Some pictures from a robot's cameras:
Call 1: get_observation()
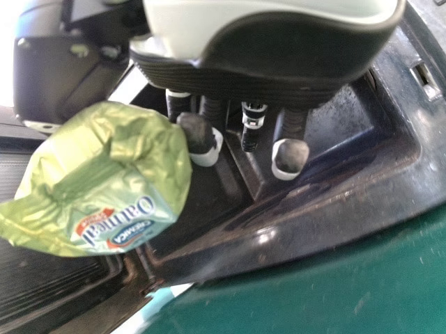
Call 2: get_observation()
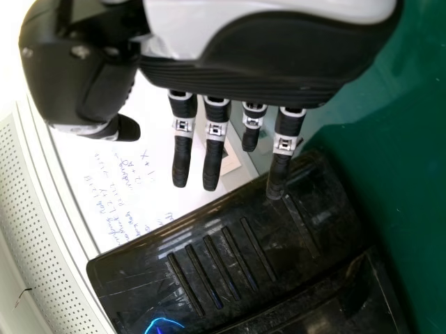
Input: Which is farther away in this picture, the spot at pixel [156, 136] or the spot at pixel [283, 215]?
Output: The spot at pixel [156, 136].
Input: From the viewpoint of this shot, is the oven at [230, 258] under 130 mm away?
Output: Nope
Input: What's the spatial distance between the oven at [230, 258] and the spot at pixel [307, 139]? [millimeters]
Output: Approximately 156 mm.
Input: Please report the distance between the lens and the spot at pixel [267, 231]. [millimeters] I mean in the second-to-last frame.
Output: 210 mm from the camera.
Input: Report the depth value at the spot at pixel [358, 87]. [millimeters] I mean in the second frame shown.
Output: Roughly 165 mm from the viewpoint.
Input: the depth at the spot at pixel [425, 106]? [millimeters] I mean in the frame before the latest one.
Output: About 138 mm.
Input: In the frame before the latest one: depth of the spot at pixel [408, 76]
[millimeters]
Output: Around 140 mm.
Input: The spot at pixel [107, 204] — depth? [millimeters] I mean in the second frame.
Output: About 659 mm from the camera.
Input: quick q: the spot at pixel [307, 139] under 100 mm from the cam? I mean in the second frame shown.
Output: Nope
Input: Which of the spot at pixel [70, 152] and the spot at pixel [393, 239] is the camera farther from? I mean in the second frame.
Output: My answer is the spot at pixel [70, 152].
